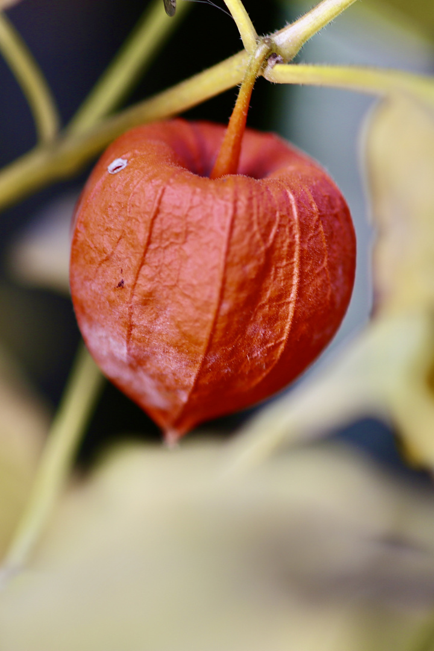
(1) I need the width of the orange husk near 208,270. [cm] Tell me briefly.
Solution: The estimated width of the orange husk near 208,270 is 4.3 cm.
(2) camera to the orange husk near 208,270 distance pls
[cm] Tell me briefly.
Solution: The orange husk near 208,270 has a depth from the camera of 13.7 cm.
